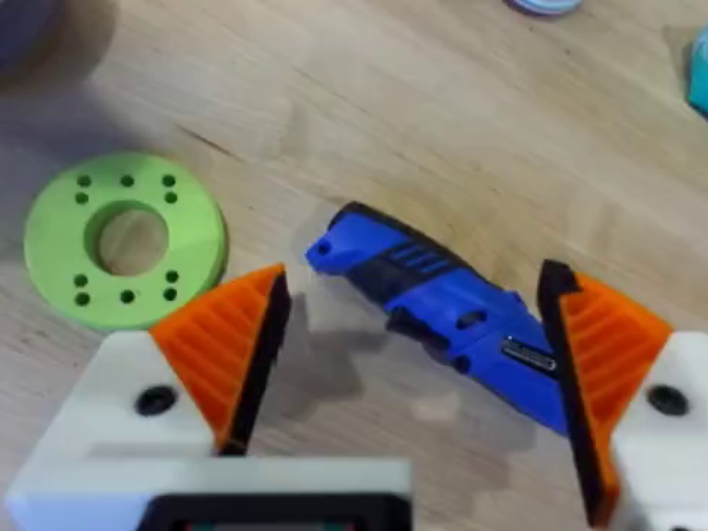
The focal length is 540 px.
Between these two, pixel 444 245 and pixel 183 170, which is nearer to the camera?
pixel 183 170

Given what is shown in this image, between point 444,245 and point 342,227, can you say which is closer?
point 342,227

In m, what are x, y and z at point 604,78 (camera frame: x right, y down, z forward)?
(0.174, -0.130, 0.360)

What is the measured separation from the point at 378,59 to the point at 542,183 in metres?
0.130

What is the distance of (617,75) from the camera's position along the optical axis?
14.29 inches

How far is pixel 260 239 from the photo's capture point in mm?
301

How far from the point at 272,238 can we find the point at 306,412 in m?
0.096

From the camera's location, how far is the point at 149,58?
0.308 meters

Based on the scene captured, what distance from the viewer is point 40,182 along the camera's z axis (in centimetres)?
28.7

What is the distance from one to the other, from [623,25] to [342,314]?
29.2 centimetres

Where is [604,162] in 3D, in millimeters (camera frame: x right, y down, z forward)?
(168, -69, 349)

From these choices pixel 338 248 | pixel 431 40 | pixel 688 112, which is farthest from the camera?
pixel 688 112

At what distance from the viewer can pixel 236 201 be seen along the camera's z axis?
30.2 cm

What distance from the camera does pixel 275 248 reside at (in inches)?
11.86

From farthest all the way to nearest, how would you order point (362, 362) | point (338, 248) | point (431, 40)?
point (431, 40) > point (362, 362) > point (338, 248)

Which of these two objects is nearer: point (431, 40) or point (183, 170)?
point (183, 170)

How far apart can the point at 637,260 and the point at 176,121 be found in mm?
296

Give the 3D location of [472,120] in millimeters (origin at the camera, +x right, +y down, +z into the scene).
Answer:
(76, -93, 337)

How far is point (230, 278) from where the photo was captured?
0.294 m

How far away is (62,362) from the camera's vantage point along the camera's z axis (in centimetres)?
27.5

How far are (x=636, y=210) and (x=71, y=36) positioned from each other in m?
0.354

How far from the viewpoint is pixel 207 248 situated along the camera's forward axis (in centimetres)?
27.6

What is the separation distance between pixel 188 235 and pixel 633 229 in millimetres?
276
